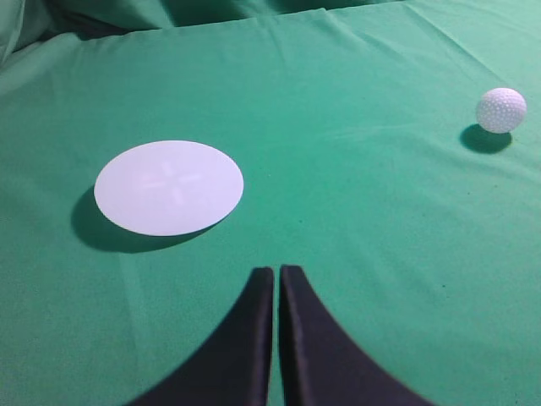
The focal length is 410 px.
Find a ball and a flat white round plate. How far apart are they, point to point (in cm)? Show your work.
Ball: at (500, 109), depth ≈ 35.5 cm
Flat white round plate: at (169, 187), depth ≈ 33.6 cm
Gap in the image plane ≈ 28.3 cm
Depth gap = 35.5 - 33.6 = 1.9 cm
Distance = √(gap in the image plane² + depth gap²) = √(28.3² + 1.9²) = 28.4 cm
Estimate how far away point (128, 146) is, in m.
0.399
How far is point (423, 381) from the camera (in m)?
0.216
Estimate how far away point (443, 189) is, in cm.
32.8
